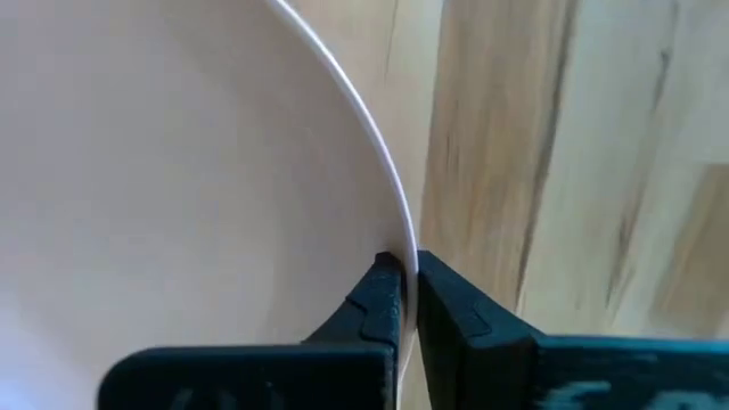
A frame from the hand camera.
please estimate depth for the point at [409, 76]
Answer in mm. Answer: 123 mm.
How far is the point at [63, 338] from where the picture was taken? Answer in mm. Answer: Roughly 152 mm.
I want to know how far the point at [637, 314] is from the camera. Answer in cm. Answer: It's roughly 15.6 cm from the lens.
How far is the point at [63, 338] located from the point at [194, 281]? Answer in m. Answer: 0.062 m
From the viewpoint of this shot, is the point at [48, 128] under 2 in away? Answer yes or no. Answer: no
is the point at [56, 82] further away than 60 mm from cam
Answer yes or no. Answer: yes
